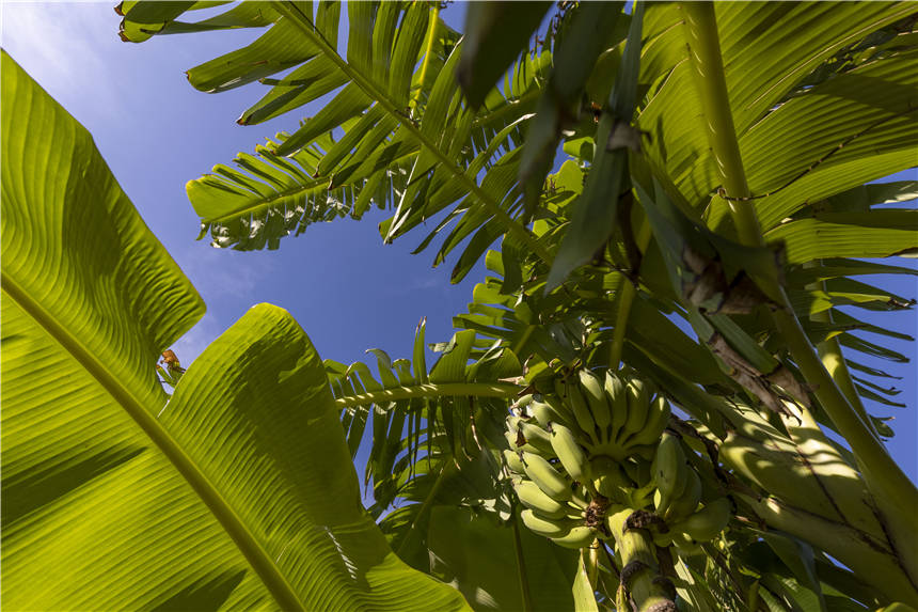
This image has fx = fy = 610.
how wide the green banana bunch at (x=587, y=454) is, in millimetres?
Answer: 355 millimetres
